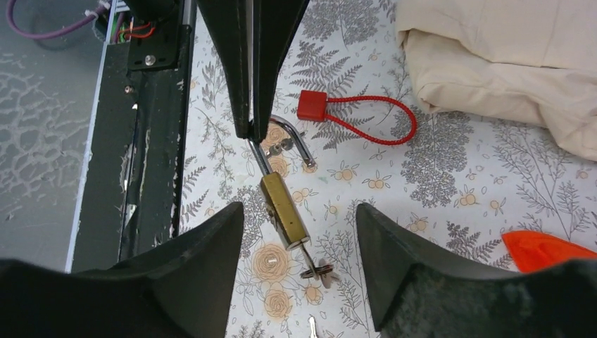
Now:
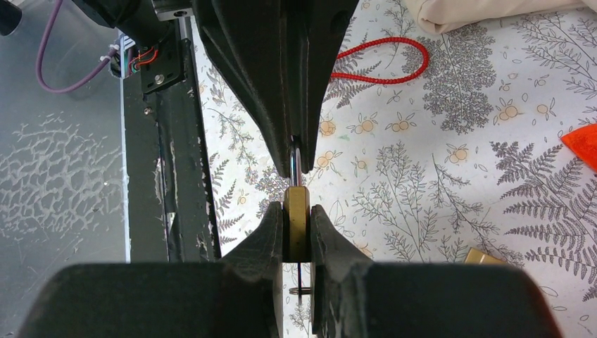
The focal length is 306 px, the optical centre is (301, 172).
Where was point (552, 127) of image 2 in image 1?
[498, 223]
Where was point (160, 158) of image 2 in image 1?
[132, 144]
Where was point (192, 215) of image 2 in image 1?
[154, 214]
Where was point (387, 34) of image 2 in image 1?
[385, 93]
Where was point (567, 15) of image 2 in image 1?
[533, 130]
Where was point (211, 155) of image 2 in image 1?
[188, 158]
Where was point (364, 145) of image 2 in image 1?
[339, 192]
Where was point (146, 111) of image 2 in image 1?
[127, 89]
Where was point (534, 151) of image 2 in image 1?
[479, 239]
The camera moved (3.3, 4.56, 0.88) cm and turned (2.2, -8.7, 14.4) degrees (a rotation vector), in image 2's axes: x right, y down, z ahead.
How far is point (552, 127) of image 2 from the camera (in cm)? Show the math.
Same point in image 1: (498, 223)
Lens distortion: small
Corrected for the turn = (498, 223) rotated by (-2.2, 8.7, -14.4) degrees = (582, 179)
Parallax in y = 179 - 127 = 52 px
Pixels from centre = 179 - 172 = 7 px
Depth = (focal length × move down - pixels from centre × move ahead) / parallax = (306 × 4.56 - 7 × 0.88) / 52 = (1395.36 - 6.16) / 52 = 1389.2 / 52 = 26.7 cm
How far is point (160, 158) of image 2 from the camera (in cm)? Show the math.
Same point in image 1: (132, 144)
Lens distortion: small
Corrected for the turn = (132, 144) rotated by (-2.2, 8.7, -14.4) degrees = (188, 192)
Parallax in y = 192 - 158 = 34 px
Pixels from centre = 192 - 172 = 20 px
Depth = (focal length × move down - pixels from centre × move ahead) / parallax = (306 × 4.56 - 20 × 0.88) / 34 = (1395.36 - 17.6) / 34 = 1377.76 / 34 = 40.5 cm
